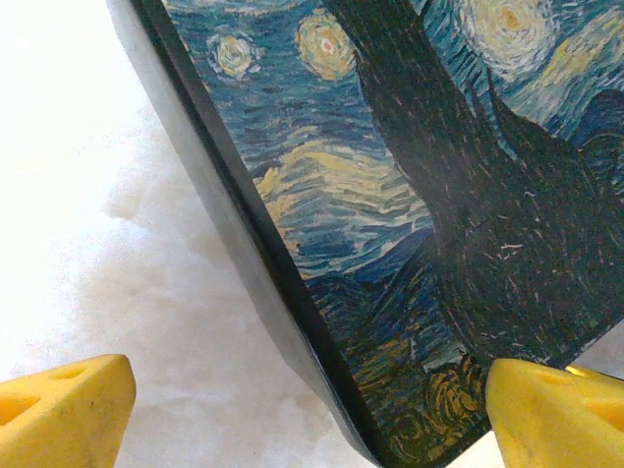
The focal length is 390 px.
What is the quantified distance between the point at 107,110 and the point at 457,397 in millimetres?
159

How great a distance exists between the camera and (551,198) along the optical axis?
120 millimetres

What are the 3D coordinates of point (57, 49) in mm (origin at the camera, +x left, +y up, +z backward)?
(98, 71, -146)

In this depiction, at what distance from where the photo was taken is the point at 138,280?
0.15 meters

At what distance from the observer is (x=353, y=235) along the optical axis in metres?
0.10

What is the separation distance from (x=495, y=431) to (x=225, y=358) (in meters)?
0.10

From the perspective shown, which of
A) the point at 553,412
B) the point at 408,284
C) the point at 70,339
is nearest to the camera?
the point at 553,412

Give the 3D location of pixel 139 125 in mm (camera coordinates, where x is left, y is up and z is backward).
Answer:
(69, 43, -153)

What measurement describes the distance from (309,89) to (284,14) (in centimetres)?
2.0

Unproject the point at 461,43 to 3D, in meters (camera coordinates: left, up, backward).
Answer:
(-0.044, 0.056, -0.113)

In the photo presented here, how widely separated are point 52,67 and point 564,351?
205mm

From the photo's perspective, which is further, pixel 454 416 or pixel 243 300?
pixel 243 300

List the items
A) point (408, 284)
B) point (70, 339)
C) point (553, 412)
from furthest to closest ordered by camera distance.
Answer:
point (70, 339), point (408, 284), point (553, 412)

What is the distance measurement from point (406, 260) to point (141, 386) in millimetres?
113

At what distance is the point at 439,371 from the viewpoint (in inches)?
4.18

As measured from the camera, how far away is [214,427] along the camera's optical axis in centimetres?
15.3

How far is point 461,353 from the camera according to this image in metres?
0.11

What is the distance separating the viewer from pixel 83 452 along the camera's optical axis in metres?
0.07

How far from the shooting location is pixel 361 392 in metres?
0.10

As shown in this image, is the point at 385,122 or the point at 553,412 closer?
the point at 553,412

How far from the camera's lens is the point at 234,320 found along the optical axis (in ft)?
0.52

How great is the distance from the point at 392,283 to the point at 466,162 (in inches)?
1.64

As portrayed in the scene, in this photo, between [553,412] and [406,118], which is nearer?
[553,412]
